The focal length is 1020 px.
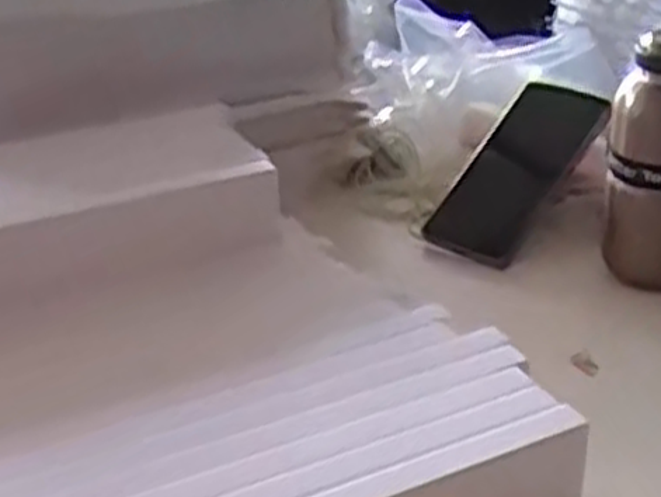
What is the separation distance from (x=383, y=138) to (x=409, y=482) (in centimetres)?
41.4

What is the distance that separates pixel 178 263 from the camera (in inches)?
24.47

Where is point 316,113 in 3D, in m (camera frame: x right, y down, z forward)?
(-0.010, -0.101, 0.764)

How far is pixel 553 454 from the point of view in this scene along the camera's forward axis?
46.8 cm

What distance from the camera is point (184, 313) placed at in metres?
0.61

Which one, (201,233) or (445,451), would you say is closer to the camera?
(445,451)

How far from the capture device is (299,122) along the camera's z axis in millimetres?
766

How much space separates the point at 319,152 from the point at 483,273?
0.553 feet

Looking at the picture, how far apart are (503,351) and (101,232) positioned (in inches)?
9.62

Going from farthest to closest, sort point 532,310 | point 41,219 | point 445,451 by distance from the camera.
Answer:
point 532,310 → point 41,219 → point 445,451

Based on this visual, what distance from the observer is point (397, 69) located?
0.86m

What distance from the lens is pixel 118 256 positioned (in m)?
0.61

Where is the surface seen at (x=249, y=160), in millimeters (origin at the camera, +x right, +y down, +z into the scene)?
(-50, -54, 632)

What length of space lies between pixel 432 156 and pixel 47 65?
0.30 metres

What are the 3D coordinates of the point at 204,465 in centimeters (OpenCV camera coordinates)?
(-5.7, 9.8, 46.4)

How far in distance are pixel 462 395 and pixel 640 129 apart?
237 millimetres

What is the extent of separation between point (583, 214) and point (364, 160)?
187mm

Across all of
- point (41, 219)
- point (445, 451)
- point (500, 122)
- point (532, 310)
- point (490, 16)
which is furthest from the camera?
point (490, 16)

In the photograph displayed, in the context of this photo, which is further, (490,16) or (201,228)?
(490,16)

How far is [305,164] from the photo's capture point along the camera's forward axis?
0.80m

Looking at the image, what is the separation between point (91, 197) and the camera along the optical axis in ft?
2.00

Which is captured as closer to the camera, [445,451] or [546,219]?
[445,451]

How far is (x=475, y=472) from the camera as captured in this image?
45.1 cm
